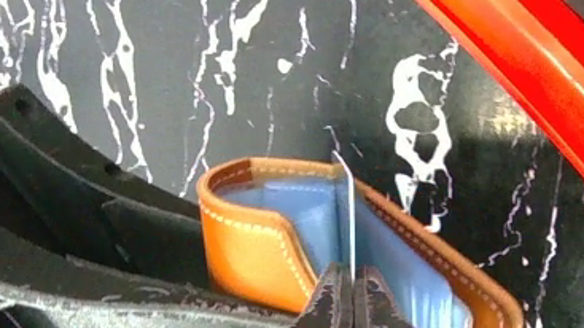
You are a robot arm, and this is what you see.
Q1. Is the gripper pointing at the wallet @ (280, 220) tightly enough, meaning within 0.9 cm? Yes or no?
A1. No

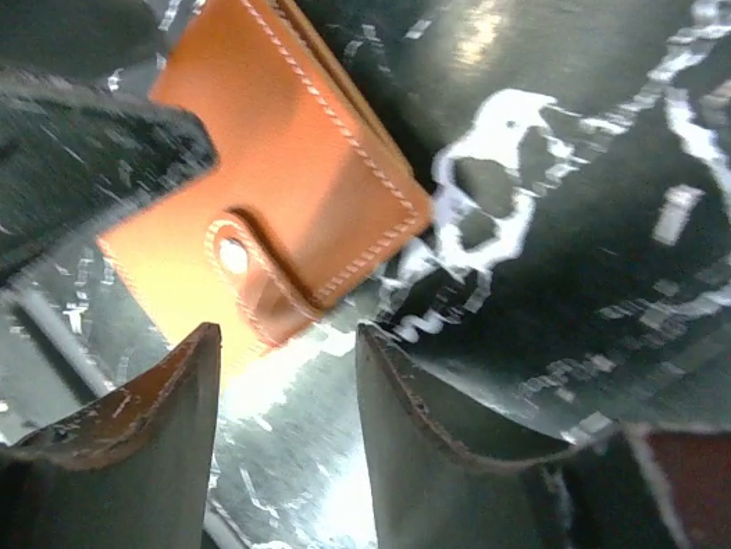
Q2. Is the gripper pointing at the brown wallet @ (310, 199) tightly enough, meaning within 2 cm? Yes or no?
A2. No

